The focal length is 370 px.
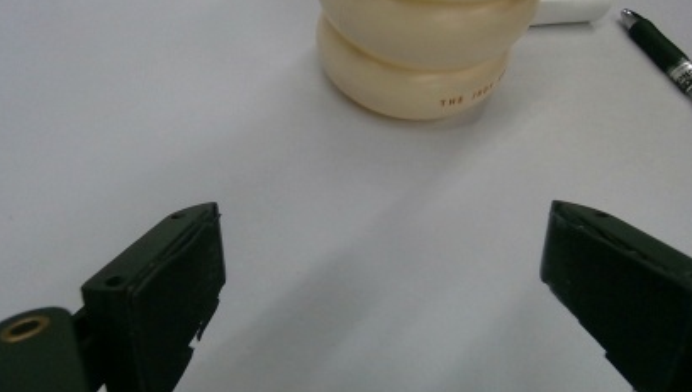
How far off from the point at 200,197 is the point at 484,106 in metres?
0.156

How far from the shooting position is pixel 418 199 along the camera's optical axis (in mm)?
172

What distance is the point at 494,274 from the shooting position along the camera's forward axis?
15.5 centimetres

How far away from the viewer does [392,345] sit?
139mm

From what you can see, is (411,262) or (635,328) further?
(411,262)

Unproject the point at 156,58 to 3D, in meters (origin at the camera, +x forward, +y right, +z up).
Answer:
(0.210, -0.109, 0.079)

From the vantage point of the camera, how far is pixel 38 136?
17.9 centimetres

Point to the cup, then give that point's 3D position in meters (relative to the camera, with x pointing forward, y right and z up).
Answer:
(426, 61), at (0.153, 0.034, 0.056)

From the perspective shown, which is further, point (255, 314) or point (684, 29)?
point (684, 29)

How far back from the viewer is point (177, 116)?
0.189m

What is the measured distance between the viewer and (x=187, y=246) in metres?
0.075

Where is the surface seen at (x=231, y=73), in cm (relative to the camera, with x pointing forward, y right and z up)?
(20.6, -6.4, 6.9)

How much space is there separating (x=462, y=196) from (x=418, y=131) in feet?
0.138

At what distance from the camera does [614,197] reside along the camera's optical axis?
0.178 m

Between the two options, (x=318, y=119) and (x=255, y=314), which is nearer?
(x=255, y=314)

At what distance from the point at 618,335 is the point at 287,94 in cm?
17.5

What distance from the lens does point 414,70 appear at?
16.2 cm

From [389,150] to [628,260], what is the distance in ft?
0.412
